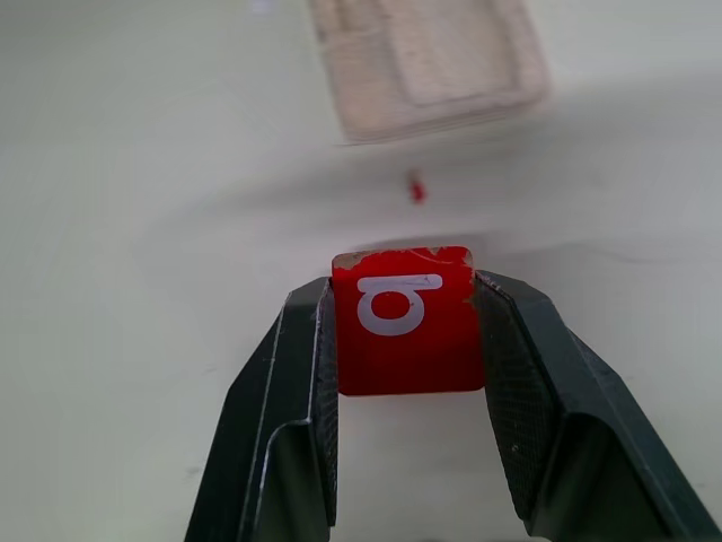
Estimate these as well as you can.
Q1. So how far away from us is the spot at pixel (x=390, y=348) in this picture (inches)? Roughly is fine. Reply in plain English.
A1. The image puts the spot at pixel (x=390, y=348) at a depth of 4 inches.

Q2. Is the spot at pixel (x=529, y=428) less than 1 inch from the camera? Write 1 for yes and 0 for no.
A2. 0

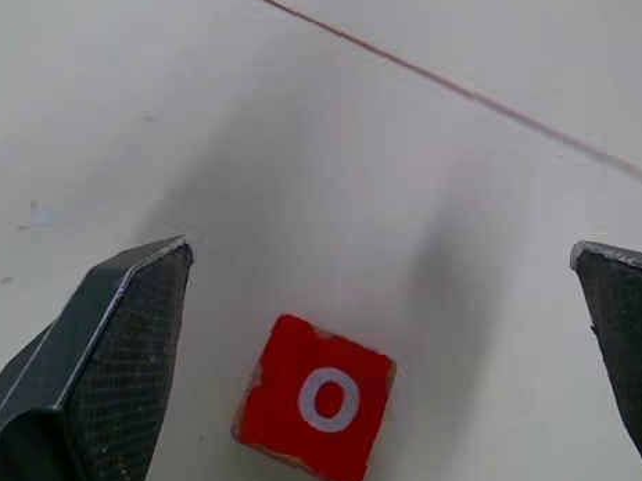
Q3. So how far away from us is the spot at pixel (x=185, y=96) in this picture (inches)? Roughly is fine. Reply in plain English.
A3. The image puts the spot at pixel (x=185, y=96) at a depth of 7 inches.

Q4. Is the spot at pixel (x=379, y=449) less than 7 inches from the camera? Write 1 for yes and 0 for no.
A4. 1

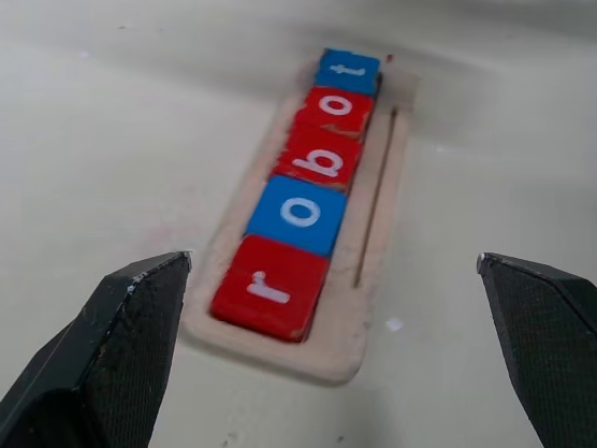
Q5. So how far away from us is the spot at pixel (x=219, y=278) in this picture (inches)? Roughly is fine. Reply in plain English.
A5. The image puts the spot at pixel (x=219, y=278) at a depth of 6 inches.

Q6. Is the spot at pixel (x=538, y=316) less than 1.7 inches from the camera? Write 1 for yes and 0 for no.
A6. 0

